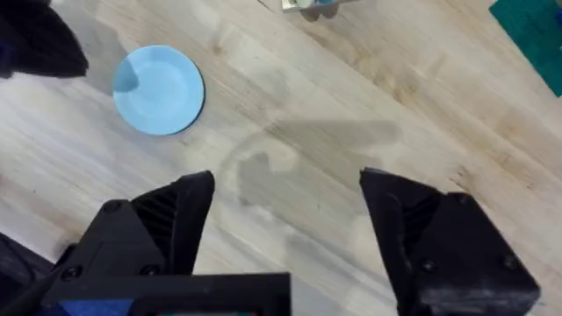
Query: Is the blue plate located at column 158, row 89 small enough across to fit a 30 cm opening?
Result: Yep
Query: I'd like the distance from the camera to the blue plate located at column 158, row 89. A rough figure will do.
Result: 42 cm
